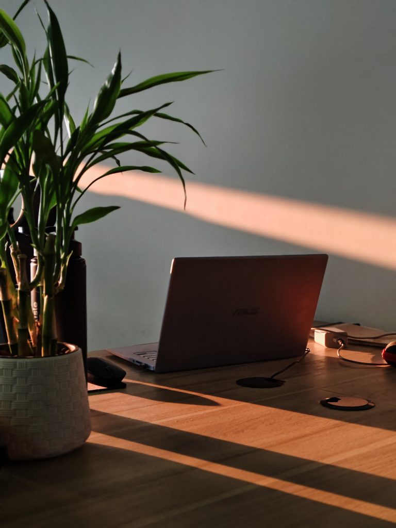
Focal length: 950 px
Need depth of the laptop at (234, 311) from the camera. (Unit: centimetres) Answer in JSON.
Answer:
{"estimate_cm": 169.9}
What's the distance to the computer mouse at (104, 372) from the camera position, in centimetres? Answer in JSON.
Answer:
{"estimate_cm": 159.2}
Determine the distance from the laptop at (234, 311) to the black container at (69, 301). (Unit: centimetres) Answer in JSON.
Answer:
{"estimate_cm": 34.5}
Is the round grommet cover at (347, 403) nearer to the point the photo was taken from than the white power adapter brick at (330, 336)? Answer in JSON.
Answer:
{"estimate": true}
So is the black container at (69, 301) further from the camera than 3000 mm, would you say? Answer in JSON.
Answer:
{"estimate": false}
